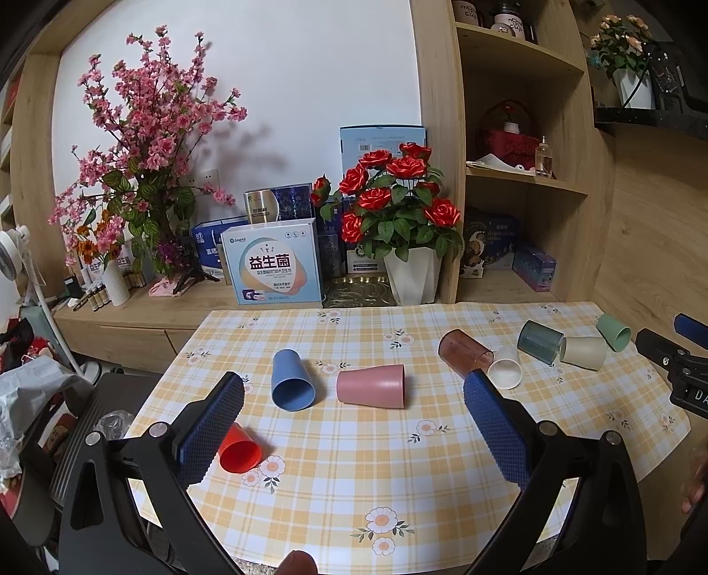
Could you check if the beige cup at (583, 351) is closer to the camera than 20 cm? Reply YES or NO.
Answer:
NO.
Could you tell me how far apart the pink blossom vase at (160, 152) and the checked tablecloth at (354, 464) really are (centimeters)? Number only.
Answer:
72.8
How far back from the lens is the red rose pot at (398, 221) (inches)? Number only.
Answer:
20.5
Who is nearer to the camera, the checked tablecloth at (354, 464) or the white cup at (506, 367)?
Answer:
checked tablecloth
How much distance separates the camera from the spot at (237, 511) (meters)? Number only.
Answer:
0.254
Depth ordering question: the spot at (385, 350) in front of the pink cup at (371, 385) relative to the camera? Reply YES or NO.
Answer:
NO.
